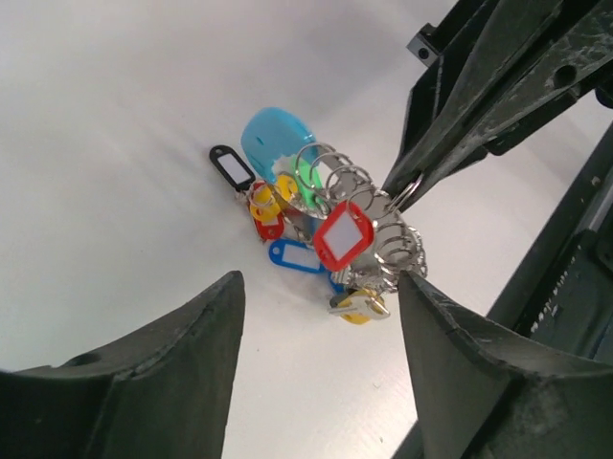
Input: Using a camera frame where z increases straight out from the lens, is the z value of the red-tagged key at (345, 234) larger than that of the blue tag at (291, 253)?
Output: no
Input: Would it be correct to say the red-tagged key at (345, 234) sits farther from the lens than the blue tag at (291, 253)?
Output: no
